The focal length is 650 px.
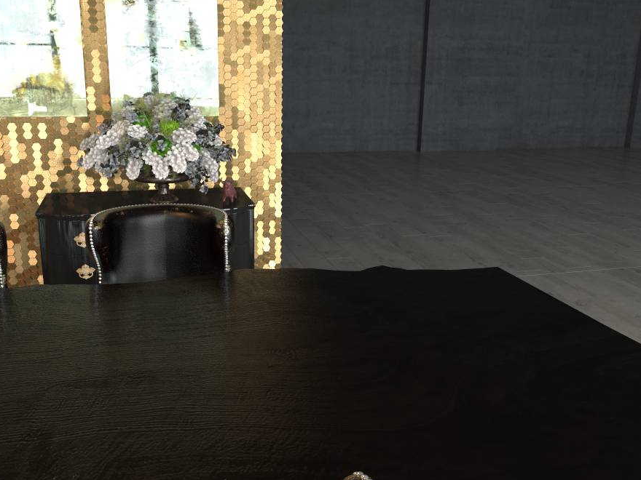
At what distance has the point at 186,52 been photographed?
4295 millimetres

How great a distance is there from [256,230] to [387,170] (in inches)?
217

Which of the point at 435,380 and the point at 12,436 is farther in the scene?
the point at 435,380

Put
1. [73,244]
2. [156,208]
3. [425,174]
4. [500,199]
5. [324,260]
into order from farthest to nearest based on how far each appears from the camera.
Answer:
[425,174]
[500,199]
[324,260]
[73,244]
[156,208]

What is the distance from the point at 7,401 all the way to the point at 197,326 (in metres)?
0.52

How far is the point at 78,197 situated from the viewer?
417 cm

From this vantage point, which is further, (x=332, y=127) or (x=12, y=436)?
(x=332, y=127)

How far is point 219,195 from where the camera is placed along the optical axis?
433cm

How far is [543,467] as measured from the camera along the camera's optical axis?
3.80ft

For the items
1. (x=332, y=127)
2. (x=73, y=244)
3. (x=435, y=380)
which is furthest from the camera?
(x=332, y=127)

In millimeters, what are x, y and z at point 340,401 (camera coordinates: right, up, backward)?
(42, -341, -1367)

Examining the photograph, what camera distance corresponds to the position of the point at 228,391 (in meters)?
1.40

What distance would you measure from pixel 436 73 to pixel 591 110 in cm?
367

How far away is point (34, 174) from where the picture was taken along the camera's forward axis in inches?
168

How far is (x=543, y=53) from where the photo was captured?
495 inches

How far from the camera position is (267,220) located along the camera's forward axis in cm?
480

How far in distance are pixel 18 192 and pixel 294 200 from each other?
385 cm

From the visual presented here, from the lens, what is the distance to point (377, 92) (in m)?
11.8

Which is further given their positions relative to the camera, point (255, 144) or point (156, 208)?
point (255, 144)

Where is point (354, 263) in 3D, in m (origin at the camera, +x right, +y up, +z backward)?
(0.28, -0.20, -5.36)

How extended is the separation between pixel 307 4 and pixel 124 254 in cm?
972

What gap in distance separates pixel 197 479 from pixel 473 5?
39.4ft

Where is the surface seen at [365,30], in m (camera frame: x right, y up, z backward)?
(0.80, 3.74, -11.47)
